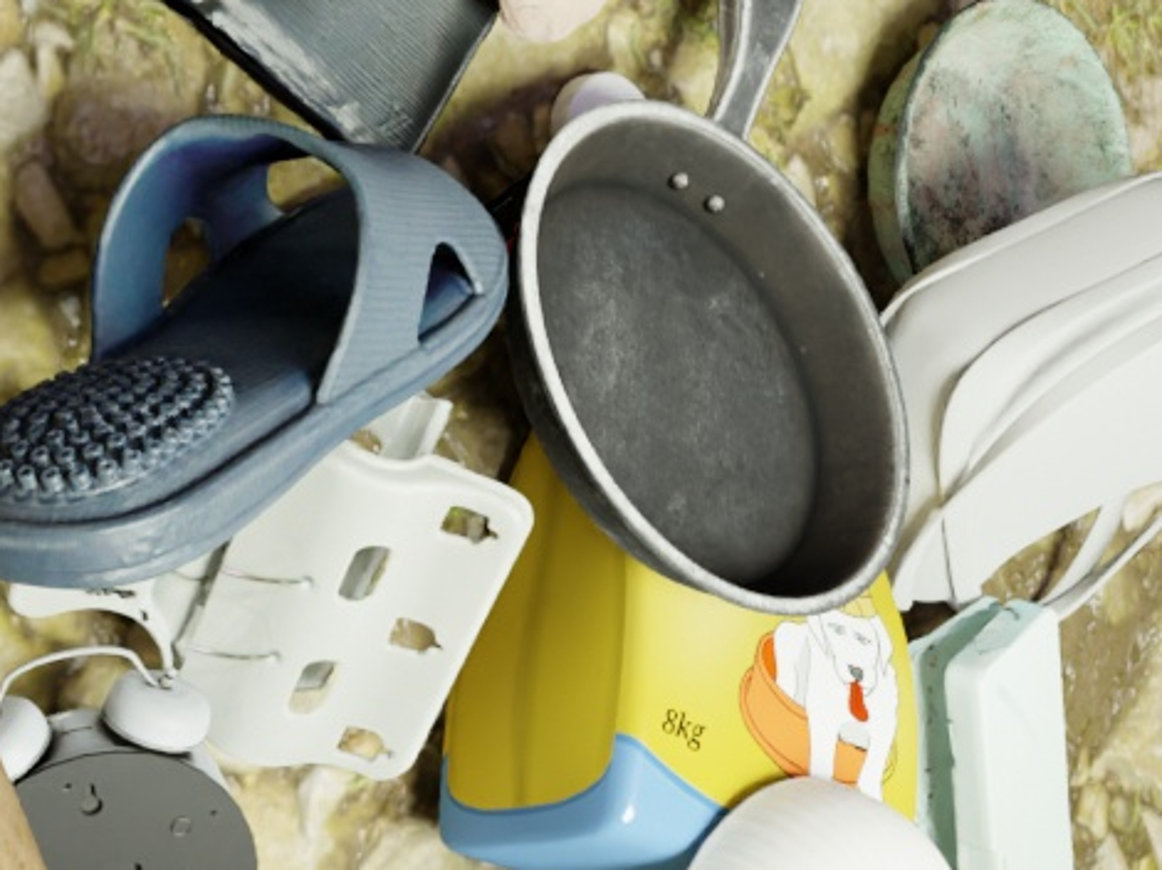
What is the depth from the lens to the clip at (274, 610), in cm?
70.7
